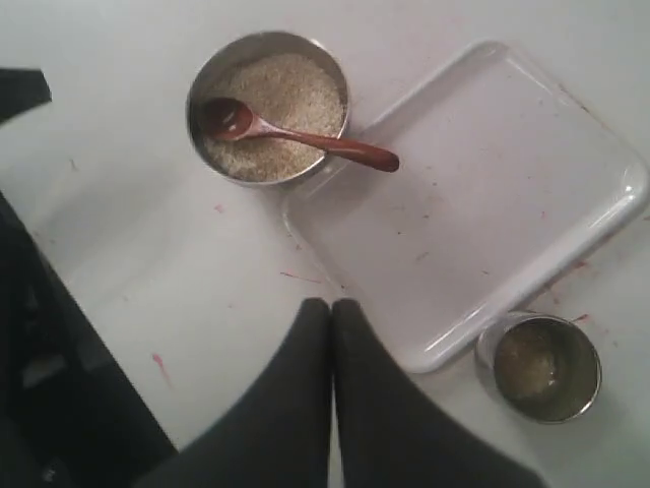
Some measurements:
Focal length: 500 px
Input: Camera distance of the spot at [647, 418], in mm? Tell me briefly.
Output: The depth of the spot at [647, 418] is 373mm.
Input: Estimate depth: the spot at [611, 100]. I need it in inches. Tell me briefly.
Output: The spot at [611, 100] has a depth from the camera of 17.3in.
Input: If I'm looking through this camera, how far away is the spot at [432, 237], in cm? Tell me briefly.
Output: The spot at [432, 237] appears at a camera distance of 42.5cm.
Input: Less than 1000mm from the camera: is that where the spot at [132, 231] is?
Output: Yes
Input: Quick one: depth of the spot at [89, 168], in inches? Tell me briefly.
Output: Measured from the camera, the spot at [89, 168] is 19.0in away.
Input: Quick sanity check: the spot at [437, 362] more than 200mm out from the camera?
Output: Yes
